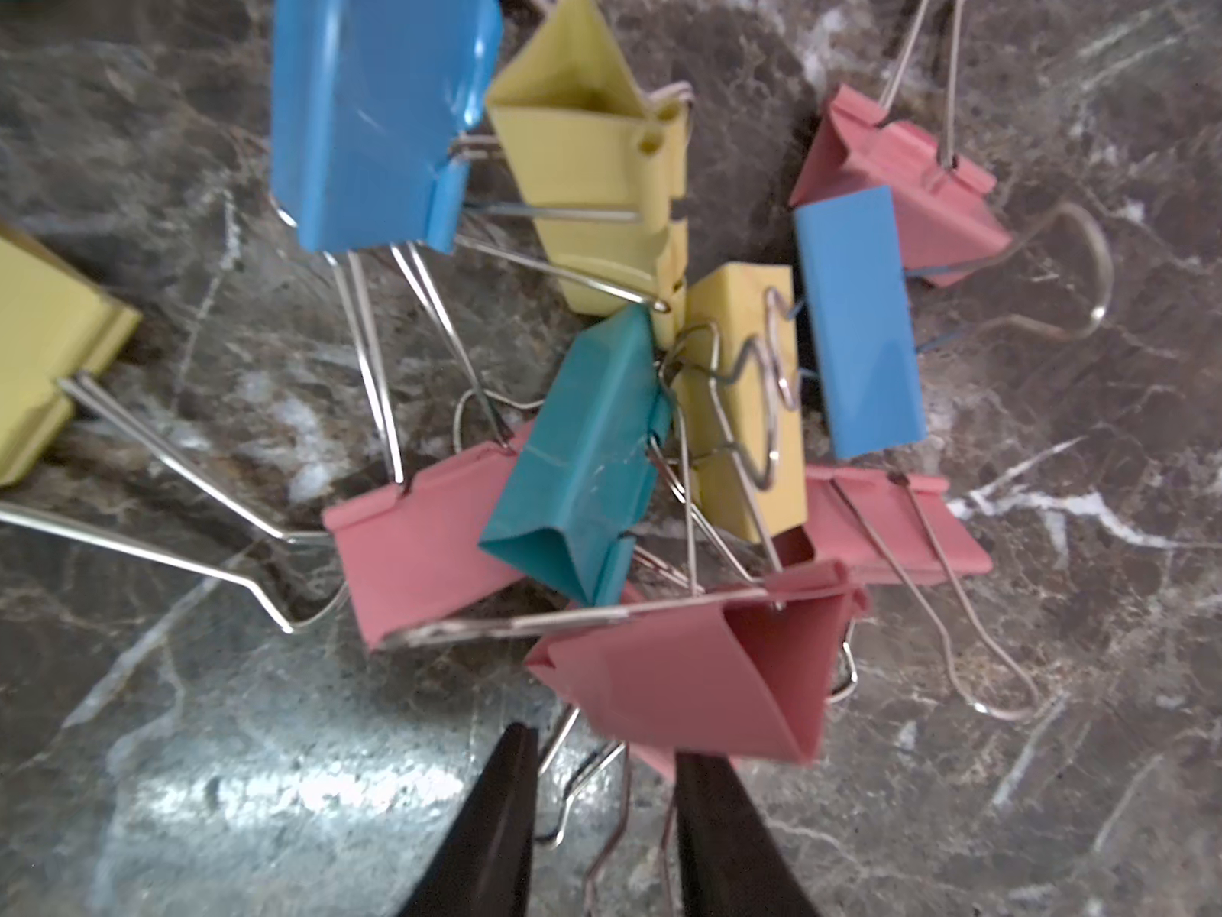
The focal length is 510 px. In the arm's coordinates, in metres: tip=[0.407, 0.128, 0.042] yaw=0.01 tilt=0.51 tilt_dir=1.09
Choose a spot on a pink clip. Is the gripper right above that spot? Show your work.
Pink clip: at (690, 675)
Spot straight below the gripper: (573, 686)
Gap right in the image ≈ 0.003 m
Gap up in the image ≈ 0.025 m
Image right, in the arm's axes = (cos(yaw), sin(yaw)) = (cos(0.01), sin(0.01)) = (1.000, 0.010)
Image up, in the arm's axes = (-sin(yaw), cos(yaw)) = (-0.010, 1.000)
Move = gap right × image right + gap up × image up = 0.003 × (1.000, 0.010) + 0.025 × (-0.010, 1.000) = (0.003, 0.025) m
New position = tip + move = (0.407, 0.128) + (0.003, 0.025) = (0.410, 0.153) m
Length of the move = √(0.003² + 0.025²) = 0.025 m
Lined up (within 0.02 m)? 0.025 ≥ 0.02, so no
